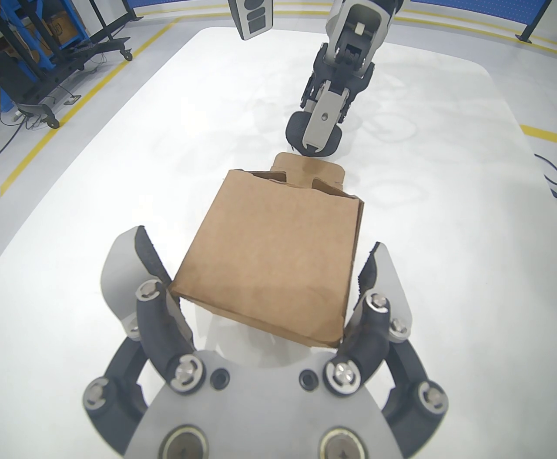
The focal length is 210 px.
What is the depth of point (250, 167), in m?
0.238
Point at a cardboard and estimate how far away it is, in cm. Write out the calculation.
Pixel: (270, 257)
Edge pixels: (206, 214), (352, 266)
Size in the image = sqrt((352 - 206)^2 + (266 - 214)^2) = 155 px
Real size: about 7.8 cm
Distance from the camera = focal length * real size / size in the image = 210 * 7.8 / 155 = 10.6 cm
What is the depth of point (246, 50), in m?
0.377
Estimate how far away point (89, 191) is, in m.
0.232
